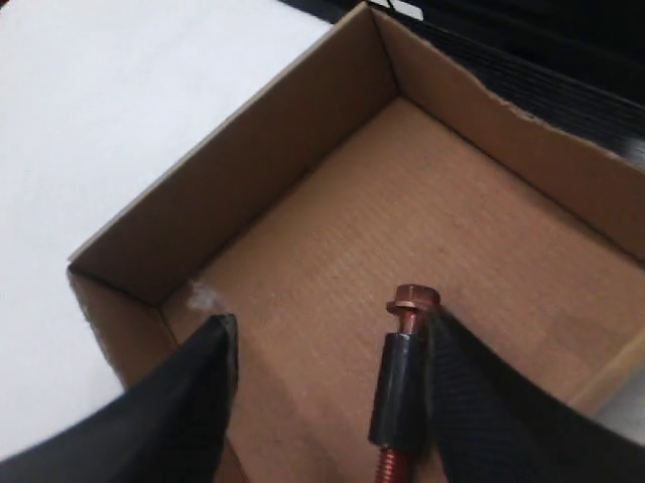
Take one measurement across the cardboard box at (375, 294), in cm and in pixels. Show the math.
Physical size ≈ 14.9 cm
Edge pixels: (233, 418), (562, 132)
Size in pixels = √((562 - 233)² + (418 - 132)²) = 436 px
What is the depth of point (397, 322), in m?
0.180
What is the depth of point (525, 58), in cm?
21.8
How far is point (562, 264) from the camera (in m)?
0.169
